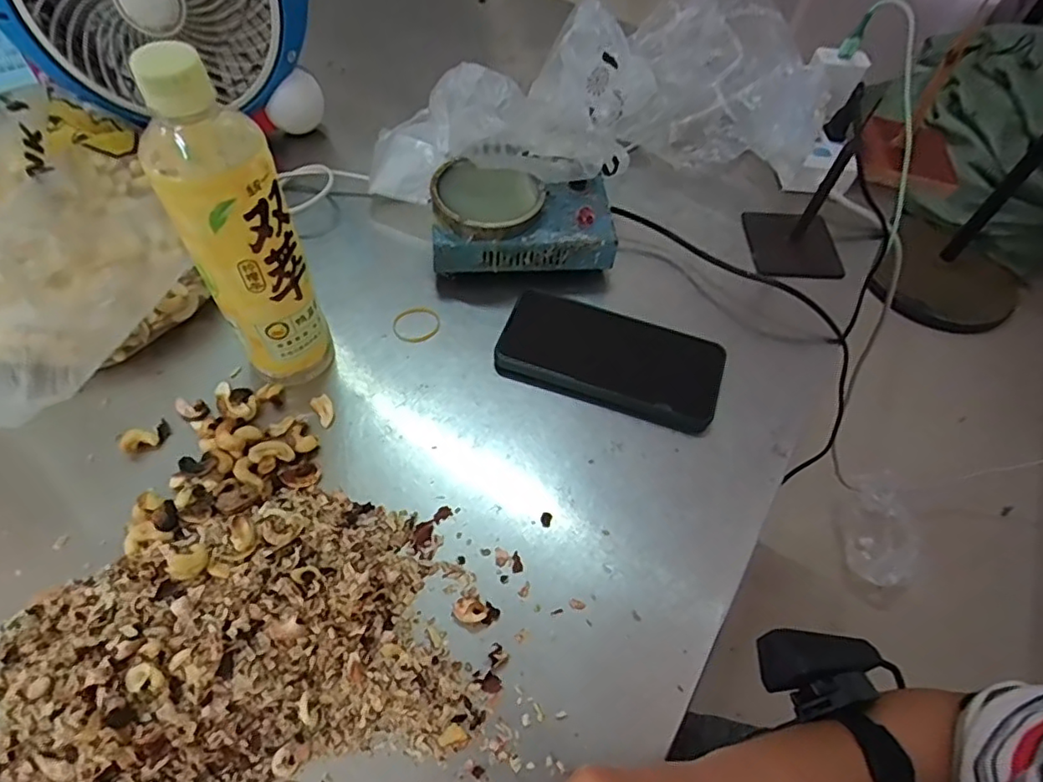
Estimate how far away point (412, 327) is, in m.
0.463
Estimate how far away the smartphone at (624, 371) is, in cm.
44.8
